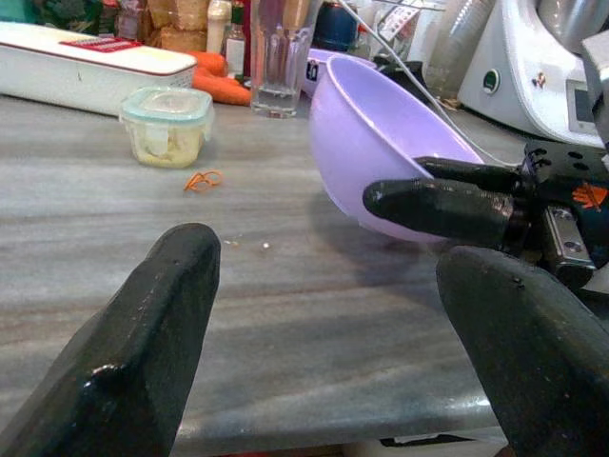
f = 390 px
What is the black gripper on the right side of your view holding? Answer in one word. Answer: Bowl
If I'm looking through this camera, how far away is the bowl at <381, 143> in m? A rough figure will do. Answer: around 0.18 m
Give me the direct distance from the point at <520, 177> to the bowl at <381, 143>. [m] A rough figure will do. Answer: around 0.07 m
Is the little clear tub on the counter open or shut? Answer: Shut, with its lid on
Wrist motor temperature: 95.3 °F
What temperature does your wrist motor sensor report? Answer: My wrist motor sensor reports 95.3 °F.
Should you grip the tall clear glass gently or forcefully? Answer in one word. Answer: Gently
